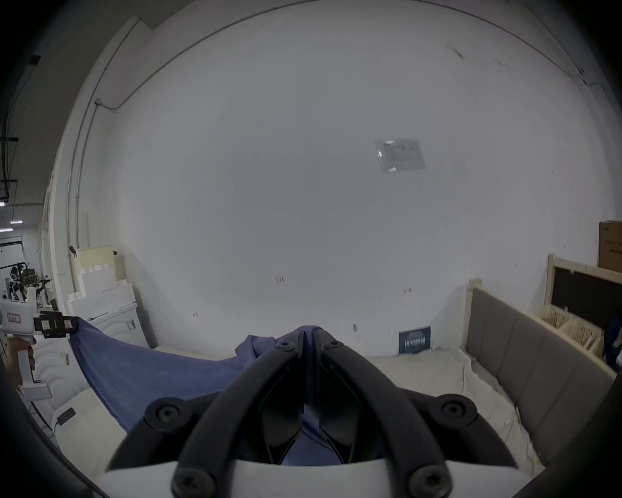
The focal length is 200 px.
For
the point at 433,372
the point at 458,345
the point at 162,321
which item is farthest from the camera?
the point at 162,321

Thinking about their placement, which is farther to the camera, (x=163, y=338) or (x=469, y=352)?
(x=163, y=338)

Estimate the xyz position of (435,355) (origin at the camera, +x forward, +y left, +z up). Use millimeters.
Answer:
(723, -595, -510)

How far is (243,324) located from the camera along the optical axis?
1009 mm

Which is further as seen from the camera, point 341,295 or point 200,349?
point 200,349

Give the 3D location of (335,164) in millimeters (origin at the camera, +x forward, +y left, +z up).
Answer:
(850, -115, 391)

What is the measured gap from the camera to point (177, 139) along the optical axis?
1.01 meters

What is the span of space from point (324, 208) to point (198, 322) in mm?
1057

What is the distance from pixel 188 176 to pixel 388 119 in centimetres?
117.7

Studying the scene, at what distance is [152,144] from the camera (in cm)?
106.0

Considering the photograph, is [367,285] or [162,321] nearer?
[367,285]

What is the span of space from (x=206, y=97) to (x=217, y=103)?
148mm

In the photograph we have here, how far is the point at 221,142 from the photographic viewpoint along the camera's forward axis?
0.94 m

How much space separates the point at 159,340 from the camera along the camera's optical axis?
121.1cm

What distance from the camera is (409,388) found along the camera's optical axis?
22.76 inches

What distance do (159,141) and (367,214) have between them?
61.97 inches

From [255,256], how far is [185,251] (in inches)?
19.86

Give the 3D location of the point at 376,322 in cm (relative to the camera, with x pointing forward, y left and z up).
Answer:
(87.7, -32.0, -35.8)

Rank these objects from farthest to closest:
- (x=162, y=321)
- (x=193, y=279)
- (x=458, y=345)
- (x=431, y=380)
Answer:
(x=162, y=321)
(x=193, y=279)
(x=458, y=345)
(x=431, y=380)

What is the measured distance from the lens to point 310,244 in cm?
90.5

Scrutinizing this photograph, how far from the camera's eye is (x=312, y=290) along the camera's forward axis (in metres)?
0.92

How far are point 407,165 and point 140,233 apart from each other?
1.85m

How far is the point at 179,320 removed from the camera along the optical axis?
3.680ft
